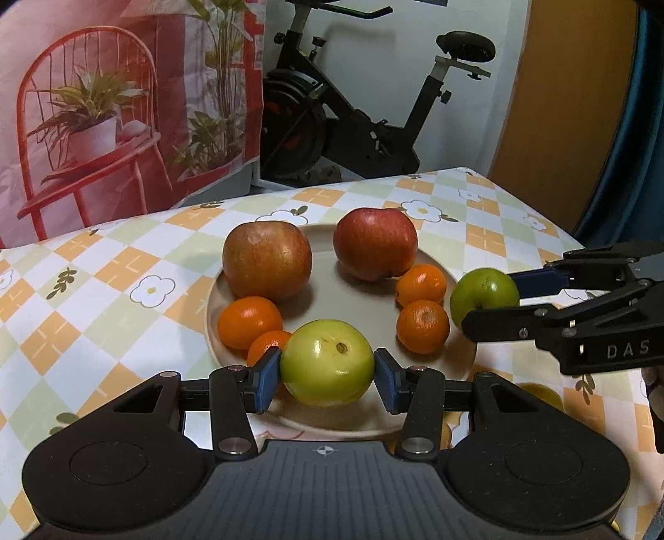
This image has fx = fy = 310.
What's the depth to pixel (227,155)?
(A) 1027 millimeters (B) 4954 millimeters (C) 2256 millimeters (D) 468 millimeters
A
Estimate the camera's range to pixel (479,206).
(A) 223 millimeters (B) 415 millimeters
B
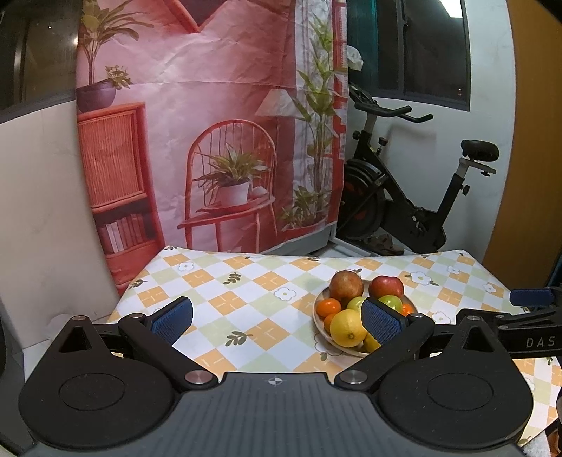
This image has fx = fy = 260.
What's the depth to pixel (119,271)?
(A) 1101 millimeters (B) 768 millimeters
B
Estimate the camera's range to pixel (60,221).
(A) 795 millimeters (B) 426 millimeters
A
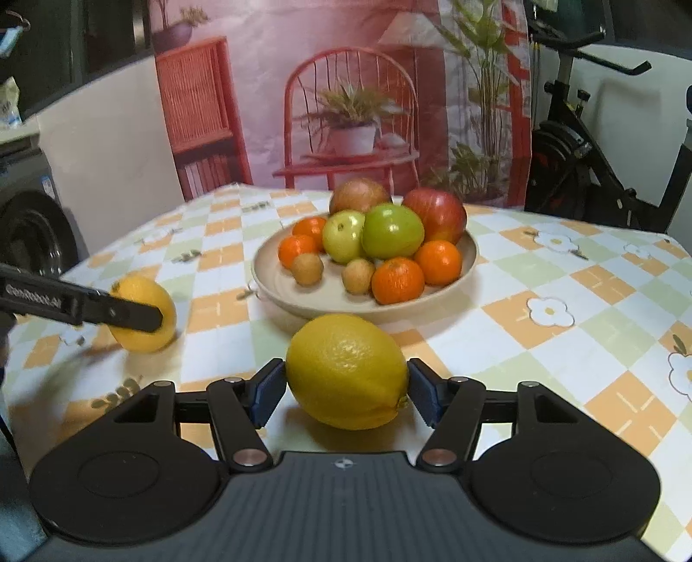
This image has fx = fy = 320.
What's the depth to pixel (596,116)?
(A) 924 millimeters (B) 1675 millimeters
A
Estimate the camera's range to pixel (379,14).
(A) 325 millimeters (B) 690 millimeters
B
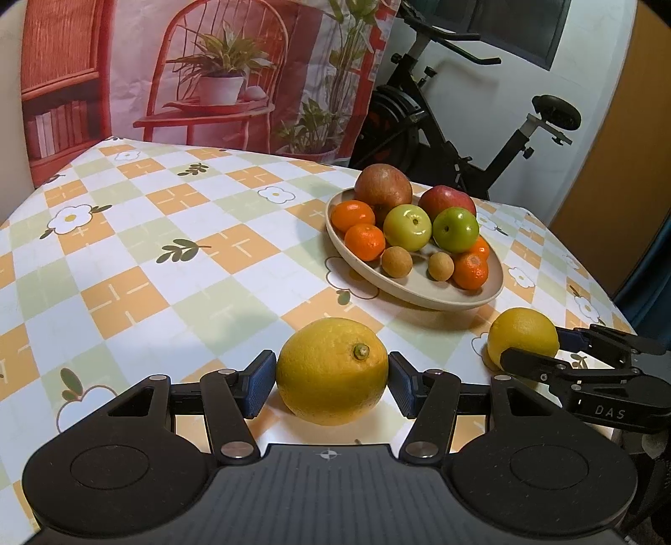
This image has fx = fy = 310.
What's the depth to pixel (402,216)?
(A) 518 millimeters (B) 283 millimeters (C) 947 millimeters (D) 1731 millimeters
B
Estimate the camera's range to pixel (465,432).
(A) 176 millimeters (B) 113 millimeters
A
